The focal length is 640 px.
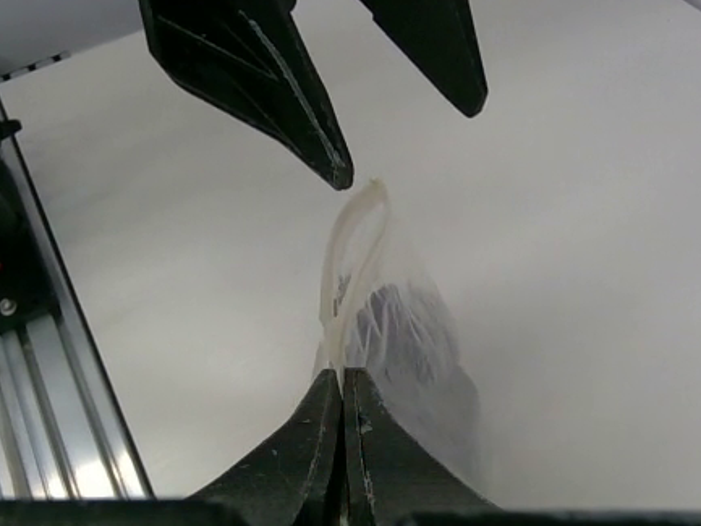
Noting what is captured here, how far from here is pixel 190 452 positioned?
0.45 metres

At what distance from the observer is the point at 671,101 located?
2.019ft

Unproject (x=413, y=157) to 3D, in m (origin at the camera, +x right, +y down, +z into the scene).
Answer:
(0.059, -0.097, 0.594)

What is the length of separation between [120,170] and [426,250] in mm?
305

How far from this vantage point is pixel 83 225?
0.58m

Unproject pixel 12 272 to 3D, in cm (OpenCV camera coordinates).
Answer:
(-28.6, 0.9, 53.7)

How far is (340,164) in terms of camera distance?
0.20m

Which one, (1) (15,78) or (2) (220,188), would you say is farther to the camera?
(1) (15,78)

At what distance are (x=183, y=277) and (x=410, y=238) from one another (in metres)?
0.19

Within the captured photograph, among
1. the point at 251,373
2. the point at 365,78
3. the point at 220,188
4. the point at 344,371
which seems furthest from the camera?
the point at 365,78

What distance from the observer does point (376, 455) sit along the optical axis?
0.09 meters

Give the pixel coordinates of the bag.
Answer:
[400,326]

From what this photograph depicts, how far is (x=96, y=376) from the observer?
1.595 feet

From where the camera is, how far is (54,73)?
27.98 inches

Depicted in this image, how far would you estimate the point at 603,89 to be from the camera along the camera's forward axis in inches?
24.84

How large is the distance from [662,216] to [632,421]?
19.4cm

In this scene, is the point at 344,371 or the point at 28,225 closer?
the point at 344,371

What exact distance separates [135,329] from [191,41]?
1.134 ft
